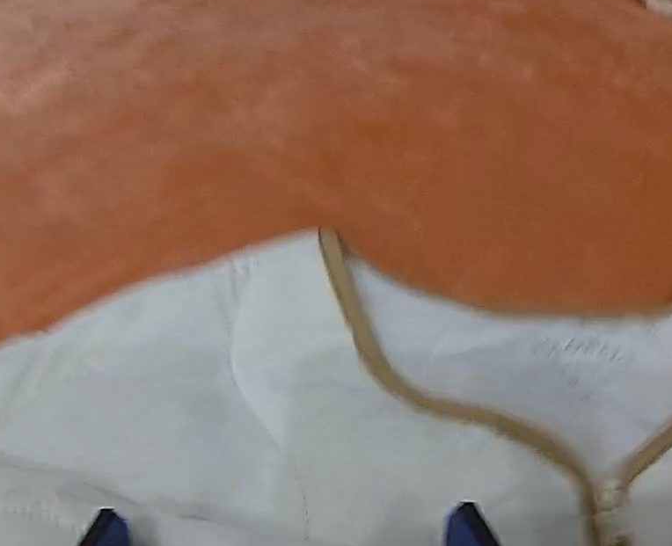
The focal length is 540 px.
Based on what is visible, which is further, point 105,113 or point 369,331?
point 105,113

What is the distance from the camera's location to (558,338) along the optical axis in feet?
0.596

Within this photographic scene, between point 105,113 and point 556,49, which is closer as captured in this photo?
point 105,113

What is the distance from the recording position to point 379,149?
29.0 cm

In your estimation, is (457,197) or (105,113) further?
(105,113)

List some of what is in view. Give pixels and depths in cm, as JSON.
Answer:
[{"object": "white jacket", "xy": [288, 423], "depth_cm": 14.3}]

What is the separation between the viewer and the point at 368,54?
1.279 ft

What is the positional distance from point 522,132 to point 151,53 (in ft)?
0.938

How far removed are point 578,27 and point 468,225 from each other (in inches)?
16.30

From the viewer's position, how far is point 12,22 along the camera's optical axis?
0.531 m

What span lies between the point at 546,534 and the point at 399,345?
0.238 feet

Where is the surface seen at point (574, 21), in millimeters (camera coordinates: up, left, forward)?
(293, -267, 526)

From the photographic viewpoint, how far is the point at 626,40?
510 millimetres

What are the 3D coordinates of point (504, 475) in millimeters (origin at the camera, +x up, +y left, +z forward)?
(-54, -47, 137)

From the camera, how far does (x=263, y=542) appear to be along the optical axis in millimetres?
116

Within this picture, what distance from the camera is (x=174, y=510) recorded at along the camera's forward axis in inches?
4.82

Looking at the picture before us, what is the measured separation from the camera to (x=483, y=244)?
23.8 cm

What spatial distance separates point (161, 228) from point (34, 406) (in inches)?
4.60
